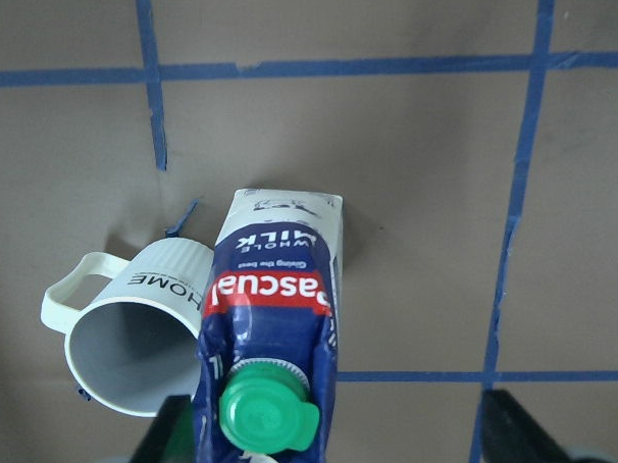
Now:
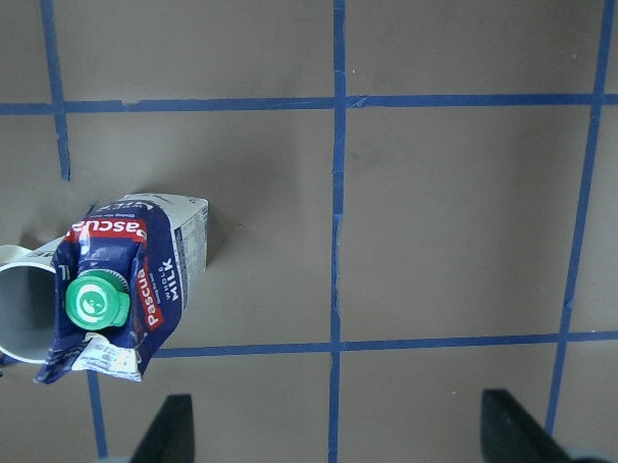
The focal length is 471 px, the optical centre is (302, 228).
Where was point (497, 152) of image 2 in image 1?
out of view
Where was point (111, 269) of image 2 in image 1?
[284, 360]
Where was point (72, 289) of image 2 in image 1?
[231, 397]
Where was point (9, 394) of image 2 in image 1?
[97, 413]
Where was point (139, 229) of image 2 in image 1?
[319, 292]
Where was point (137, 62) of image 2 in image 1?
[257, 8]
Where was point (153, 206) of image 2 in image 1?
[314, 236]
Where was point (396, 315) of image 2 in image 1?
[573, 342]
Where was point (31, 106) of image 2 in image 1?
[115, 72]
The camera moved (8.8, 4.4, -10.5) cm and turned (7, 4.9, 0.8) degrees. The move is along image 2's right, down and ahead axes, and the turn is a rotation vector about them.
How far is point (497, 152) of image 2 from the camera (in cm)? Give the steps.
In image 1: out of view, so can't triangulate
Depth by eye ≈ 44.0 cm
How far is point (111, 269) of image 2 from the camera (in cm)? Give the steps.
In image 1: (284, 360)
Lens distortion: small
Without the rotation = (284, 360) rotated by (-7, -4.9, -0.8) degrees = (244, 426)
Disparity in y = 426 - 269 = 157 px
Pixels from centre = 426 - 228 = 198 px
Depth = (focal length · move down - pixels from centre · move ahead) / disparity = (471 · 4.4 - 198 · (-10.5)) / 157 = (2072.4 - (-2079)) / 157 = 4151.4 / 157 = 26.4 cm
